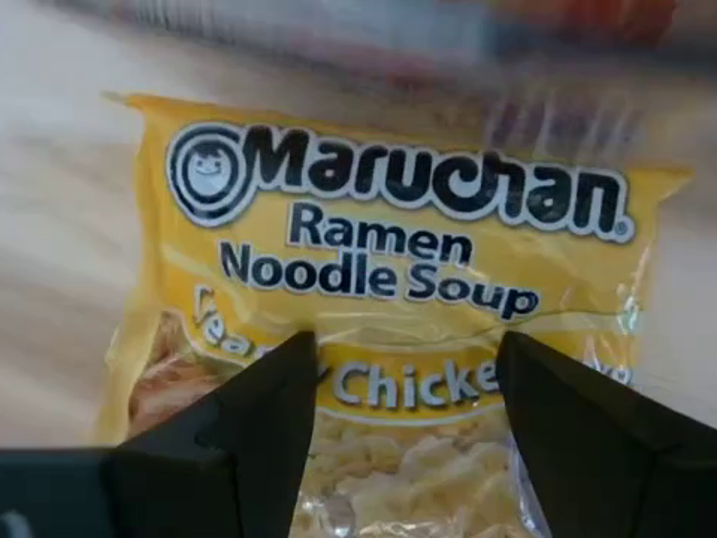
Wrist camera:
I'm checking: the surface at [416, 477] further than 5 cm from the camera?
Yep.
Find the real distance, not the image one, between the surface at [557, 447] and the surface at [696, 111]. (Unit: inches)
My estimate is 4 in.
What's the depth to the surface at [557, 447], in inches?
Close to 3 in.
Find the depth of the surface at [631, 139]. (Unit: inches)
Roughly 5 in from the viewpoint.
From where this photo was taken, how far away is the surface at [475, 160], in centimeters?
Around 10 cm.
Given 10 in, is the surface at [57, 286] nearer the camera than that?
Yep.
